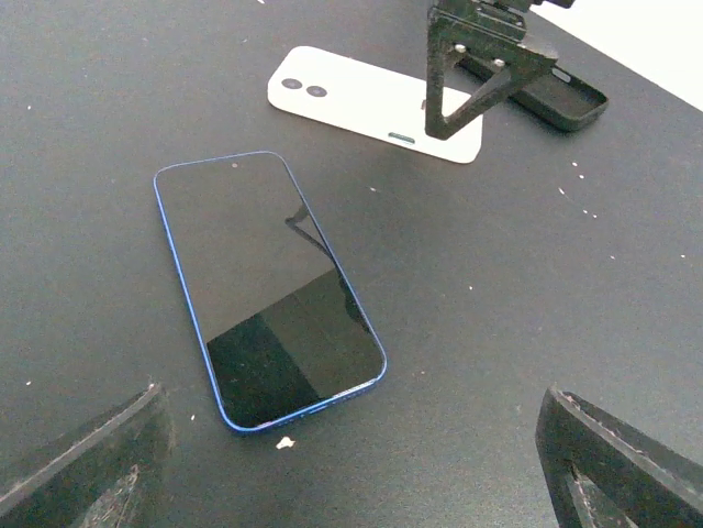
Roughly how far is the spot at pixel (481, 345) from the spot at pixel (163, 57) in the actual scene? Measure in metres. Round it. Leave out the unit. 0.29
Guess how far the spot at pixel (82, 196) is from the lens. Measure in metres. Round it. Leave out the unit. 0.22
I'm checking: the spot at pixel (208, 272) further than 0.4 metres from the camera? No
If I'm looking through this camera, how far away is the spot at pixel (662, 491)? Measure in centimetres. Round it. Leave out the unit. 6
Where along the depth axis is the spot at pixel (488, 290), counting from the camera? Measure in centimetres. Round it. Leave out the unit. 23
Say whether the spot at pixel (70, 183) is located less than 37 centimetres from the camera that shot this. Yes
